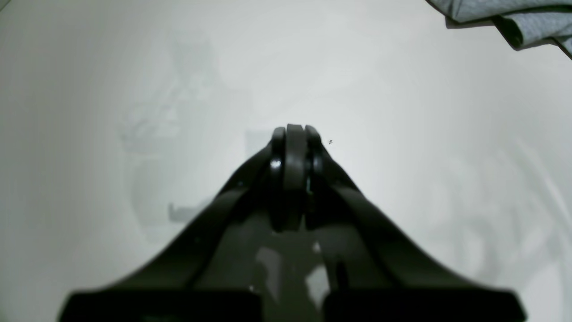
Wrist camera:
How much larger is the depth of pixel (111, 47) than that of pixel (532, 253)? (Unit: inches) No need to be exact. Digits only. 2
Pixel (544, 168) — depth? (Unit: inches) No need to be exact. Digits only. 8
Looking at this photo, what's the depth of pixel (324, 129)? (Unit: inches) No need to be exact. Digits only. 9
